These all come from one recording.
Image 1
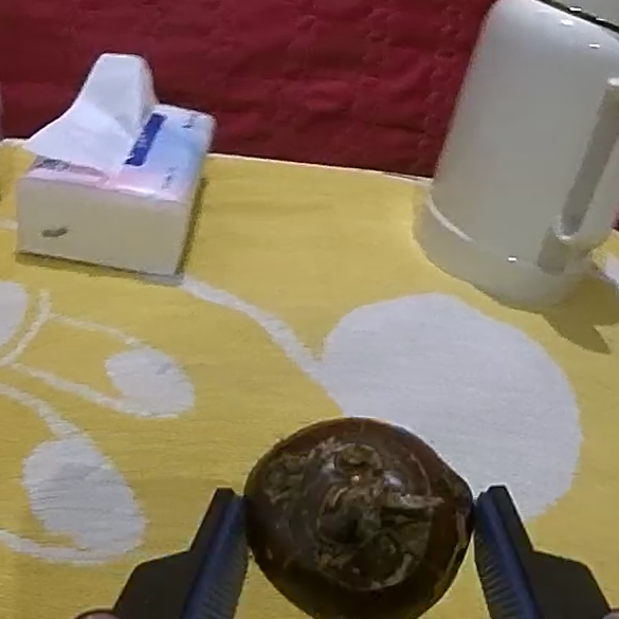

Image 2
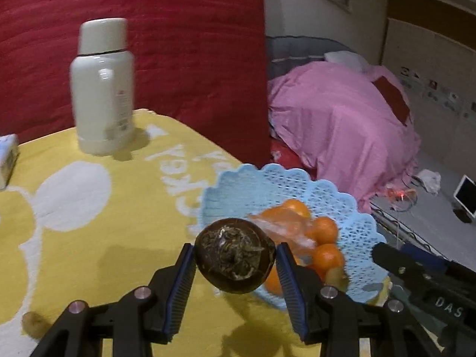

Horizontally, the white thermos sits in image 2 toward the left.
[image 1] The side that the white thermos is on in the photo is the right.
